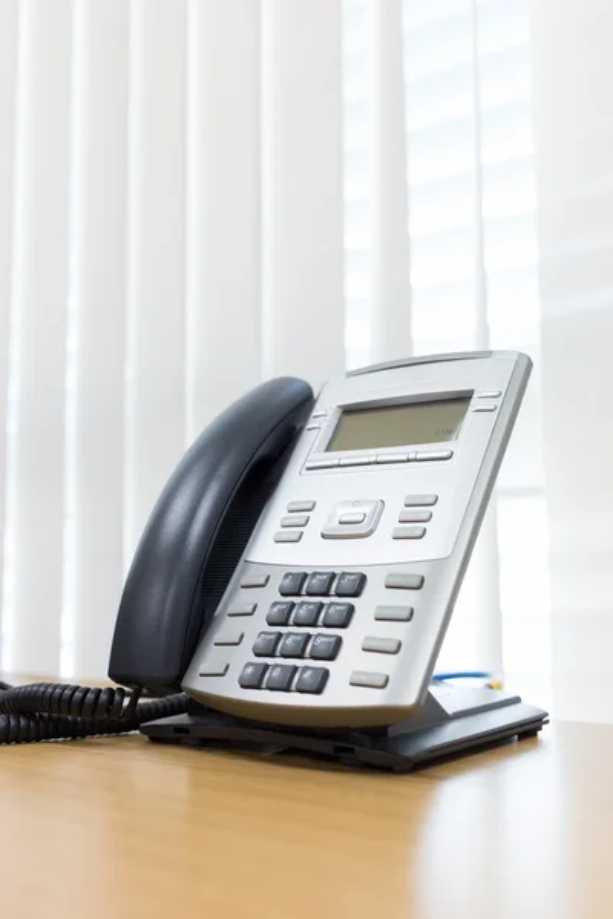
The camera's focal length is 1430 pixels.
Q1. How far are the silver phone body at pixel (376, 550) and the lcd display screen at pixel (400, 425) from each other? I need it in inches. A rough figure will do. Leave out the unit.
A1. 4

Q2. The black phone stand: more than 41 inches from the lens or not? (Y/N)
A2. N

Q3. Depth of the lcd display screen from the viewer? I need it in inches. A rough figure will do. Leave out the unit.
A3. 32

